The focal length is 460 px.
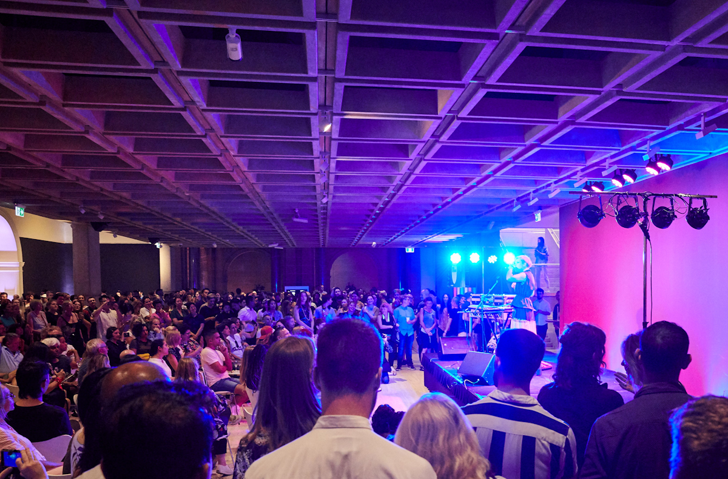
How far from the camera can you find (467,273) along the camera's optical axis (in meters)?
17.9

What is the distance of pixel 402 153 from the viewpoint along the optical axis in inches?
232

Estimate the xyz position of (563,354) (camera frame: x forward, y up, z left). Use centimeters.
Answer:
(249, -62, -107)

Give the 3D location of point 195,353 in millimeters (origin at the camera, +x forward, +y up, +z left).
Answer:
(6867, -1677, 2498)

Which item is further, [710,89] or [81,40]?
[710,89]

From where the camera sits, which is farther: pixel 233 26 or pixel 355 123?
pixel 355 123

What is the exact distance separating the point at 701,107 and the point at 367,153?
11.2ft

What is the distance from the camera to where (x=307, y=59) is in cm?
316

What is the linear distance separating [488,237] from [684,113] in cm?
1103

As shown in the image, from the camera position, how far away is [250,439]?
1947mm

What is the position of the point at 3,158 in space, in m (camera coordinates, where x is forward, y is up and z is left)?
(6.07, 1.06, 4.71)

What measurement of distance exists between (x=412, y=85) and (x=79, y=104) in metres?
2.82

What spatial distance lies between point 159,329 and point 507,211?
26.3 ft

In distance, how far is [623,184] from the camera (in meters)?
6.25

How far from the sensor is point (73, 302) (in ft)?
34.5

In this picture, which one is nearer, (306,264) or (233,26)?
(233,26)

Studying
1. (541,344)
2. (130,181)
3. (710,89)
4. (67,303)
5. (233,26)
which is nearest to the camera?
(541,344)

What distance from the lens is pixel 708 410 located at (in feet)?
3.71

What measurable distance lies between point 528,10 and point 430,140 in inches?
101

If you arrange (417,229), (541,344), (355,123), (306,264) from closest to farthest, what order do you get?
(541,344) < (355,123) < (417,229) < (306,264)

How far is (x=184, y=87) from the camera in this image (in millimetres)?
3584

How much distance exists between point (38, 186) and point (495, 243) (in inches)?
477

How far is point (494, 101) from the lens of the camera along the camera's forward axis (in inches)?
172
